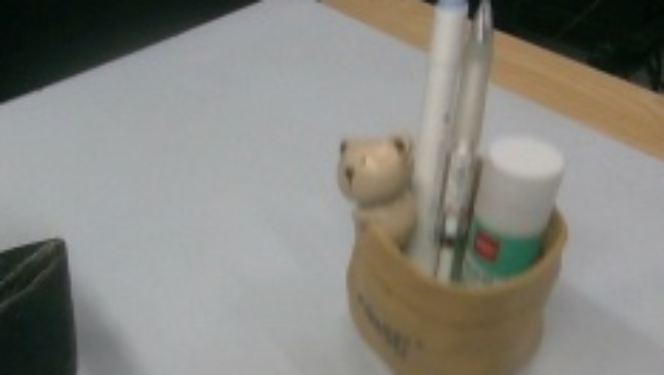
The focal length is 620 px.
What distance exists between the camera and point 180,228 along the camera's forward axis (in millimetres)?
349

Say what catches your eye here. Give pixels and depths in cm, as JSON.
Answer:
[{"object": "pot", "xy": [452, 316], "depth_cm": 21.3}]

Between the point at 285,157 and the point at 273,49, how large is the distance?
147 mm

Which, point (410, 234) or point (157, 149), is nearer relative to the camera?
point (410, 234)

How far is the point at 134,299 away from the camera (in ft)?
1.014

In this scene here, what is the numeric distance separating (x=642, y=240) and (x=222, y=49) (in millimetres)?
346

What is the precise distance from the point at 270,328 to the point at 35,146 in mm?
241

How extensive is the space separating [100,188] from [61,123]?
0.311ft

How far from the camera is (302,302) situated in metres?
0.302

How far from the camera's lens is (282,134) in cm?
41.4

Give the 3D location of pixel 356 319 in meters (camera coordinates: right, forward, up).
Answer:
(0.011, 0.278, -0.060)

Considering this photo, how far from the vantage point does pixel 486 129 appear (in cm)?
40.3

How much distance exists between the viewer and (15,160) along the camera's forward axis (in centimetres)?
41.2

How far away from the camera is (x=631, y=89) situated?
1.526 ft

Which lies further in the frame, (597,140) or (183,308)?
(597,140)

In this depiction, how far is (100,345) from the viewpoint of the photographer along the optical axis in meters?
0.288

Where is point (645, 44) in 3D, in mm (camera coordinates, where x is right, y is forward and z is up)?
(771, 1572, 351)

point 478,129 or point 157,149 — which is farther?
point 157,149
